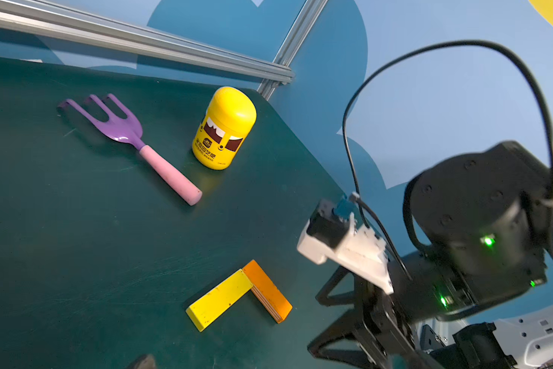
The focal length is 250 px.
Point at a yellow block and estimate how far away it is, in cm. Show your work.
Location: (209, 307)
Edge pixels: (192, 321), (245, 275)
Size in the image = √((245 - 192)² + (321 - 275)²) = 70 px
Actual size ≈ 8.2 cm
Depth = focal length × actual size / size in the image = 250 × 8.2 / 70 = 29.3 cm
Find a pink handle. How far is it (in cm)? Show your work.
Location: (184, 187)
Edge pixels: (142, 148), (198, 200)
Size in the image = √((198 - 142)² + (200 - 148)²) = 76 px
Actual size ≈ 10.0 cm
Depth = focal length × actual size / size in the image = 250 × 10.0 / 76 = 32.9 cm
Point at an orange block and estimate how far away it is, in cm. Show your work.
Location: (264, 288)
Edge pixels: (245, 266), (286, 316)
Size in the image = √((286 - 245)² + (316 - 266)²) = 65 px
Actual size ≈ 8.2 cm
Depth = focal length × actual size / size in the image = 250 × 8.2 / 65 = 31.5 cm
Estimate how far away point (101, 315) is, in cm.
23.5
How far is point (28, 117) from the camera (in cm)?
29.7
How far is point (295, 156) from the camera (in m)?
0.630
